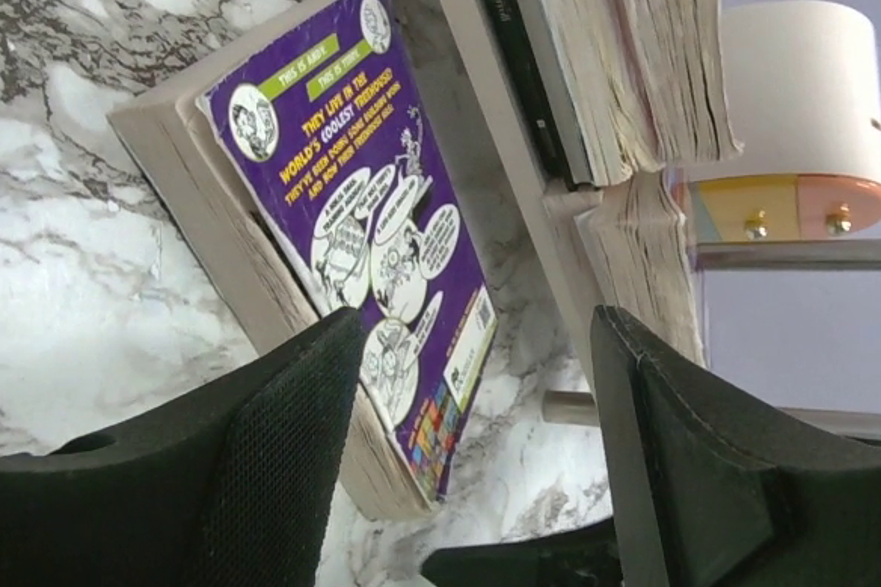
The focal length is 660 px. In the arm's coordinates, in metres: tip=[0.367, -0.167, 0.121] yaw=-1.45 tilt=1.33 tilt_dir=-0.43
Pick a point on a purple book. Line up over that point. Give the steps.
Purple book: at (320, 124)
Spot straight below the gripper: (144, 316)
Error right in the picture ≈ 0.042 m
Error up in the picture ≈ 0.066 m
Picture right, in the arm's axes = (cos(yaw), sin(yaw)) = (cos(-1.45), sin(-1.45)) = (0.121, -0.993)
Picture up, in the arm's axes = (-sin(yaw), cos(yaw)) = (0.993, 0.121)
Move = error right × picture right + error up × picture up = 0.042 × (0.121, -0.993) + 0.066 × (0.993, 0.121) = (0.071, -0.034) m
Target = tip + move = (0.367, -0.167) + (0.071, -0.034) = (0.438, -0.201) m
Length of the move = √(0.071² + (-0.034)²) = 0.079 m
Lined up already (within 0.02 m)? 0.079 ≥ 0.02, so no
